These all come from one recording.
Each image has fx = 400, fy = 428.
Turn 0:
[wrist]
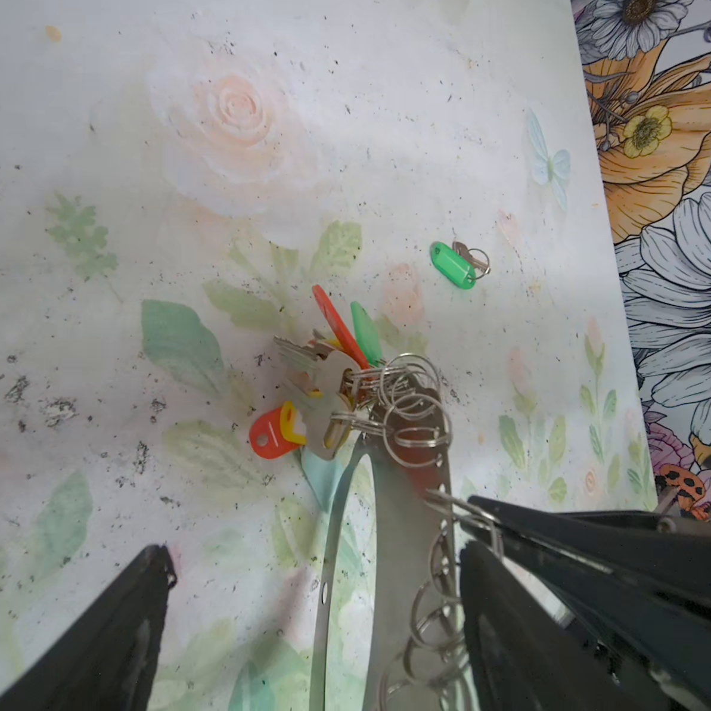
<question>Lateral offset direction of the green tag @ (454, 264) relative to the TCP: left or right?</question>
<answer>Right</answer>
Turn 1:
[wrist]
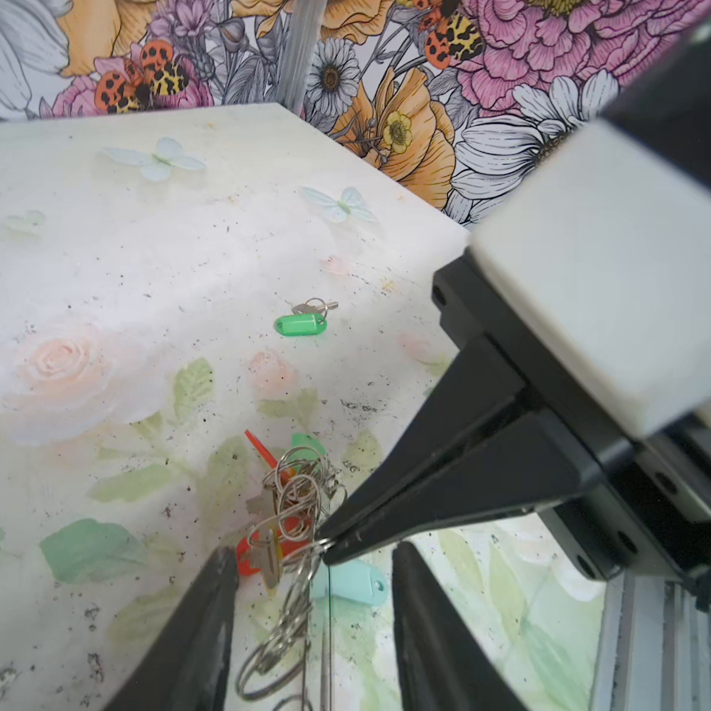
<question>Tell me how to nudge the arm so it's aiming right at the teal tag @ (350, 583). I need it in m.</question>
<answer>Right: 0.023 m, down: 0.143 m</answer>
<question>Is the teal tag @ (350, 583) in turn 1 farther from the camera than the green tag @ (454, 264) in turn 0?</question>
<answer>No</answer>
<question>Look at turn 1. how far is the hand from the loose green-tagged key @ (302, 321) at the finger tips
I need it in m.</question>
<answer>Roughly 0.286 m</answer>
